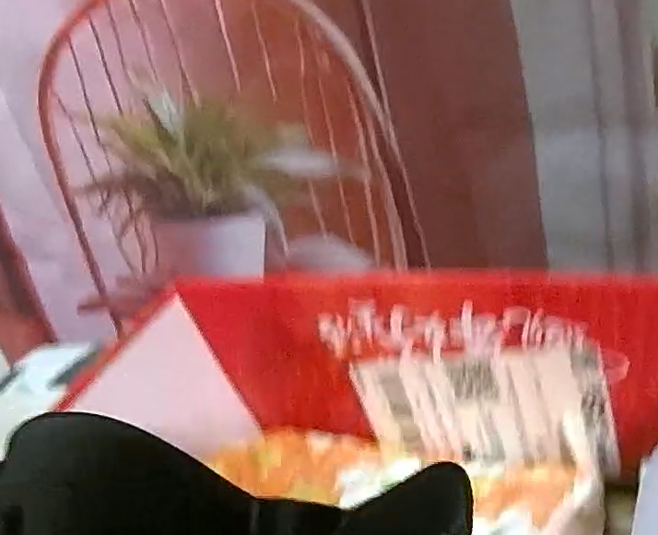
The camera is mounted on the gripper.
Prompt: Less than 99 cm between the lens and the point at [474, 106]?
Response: yes

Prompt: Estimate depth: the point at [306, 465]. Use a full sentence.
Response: The distance from the camera to the point at [306, 465] comes out to 34.3 cm.

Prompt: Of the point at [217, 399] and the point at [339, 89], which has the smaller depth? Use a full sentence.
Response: Comparing the point at [217, 399] with the point at [339, 89], the nearer to the camera is the point at [217, 399].

